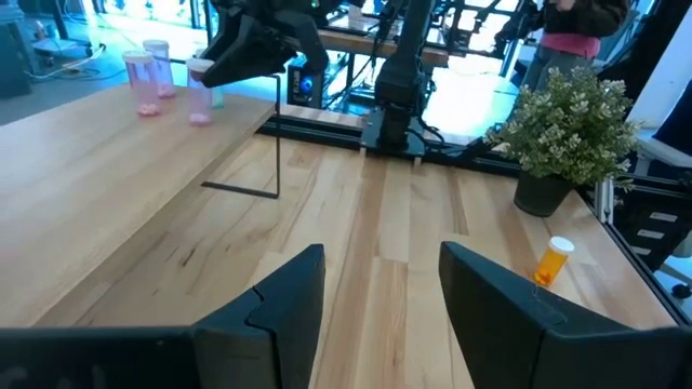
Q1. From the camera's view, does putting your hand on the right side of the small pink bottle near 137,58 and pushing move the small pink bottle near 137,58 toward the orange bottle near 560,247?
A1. no

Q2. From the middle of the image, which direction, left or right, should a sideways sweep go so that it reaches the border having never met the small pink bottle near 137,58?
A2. right

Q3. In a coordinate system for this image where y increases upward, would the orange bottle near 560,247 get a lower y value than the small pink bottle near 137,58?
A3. yes

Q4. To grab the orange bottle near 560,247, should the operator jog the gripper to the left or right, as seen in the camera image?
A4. right

